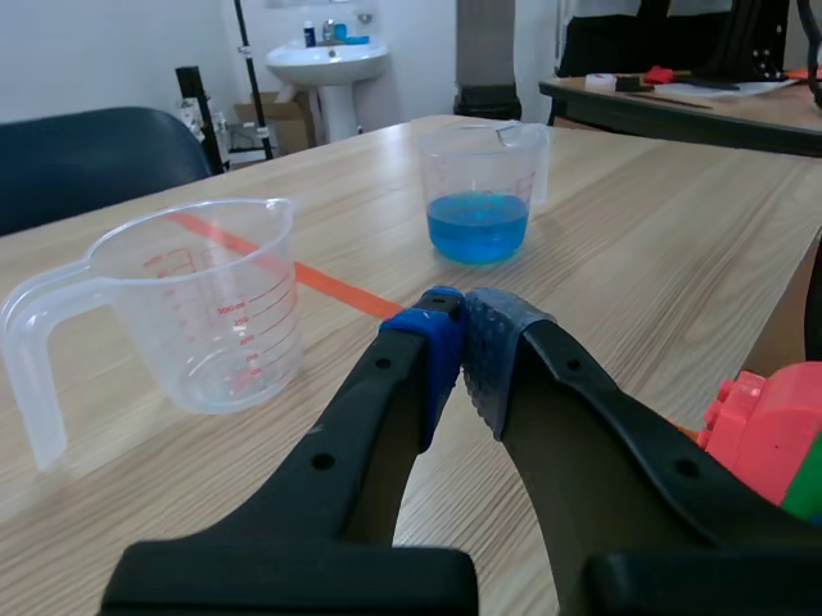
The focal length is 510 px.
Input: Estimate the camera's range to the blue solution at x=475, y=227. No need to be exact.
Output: Somewhere near 14 in.
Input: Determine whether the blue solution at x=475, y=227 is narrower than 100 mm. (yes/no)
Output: Yes
